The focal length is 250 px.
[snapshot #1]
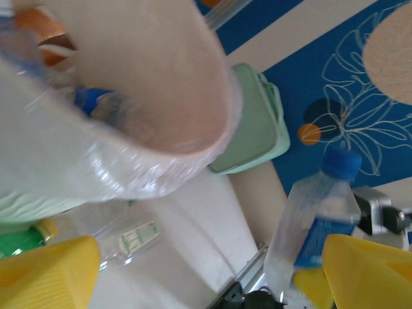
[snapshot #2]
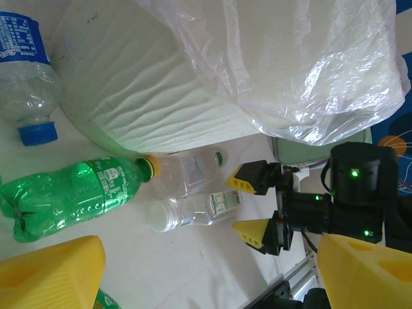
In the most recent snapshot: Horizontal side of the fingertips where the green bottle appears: left
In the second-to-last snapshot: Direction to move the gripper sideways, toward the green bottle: left.
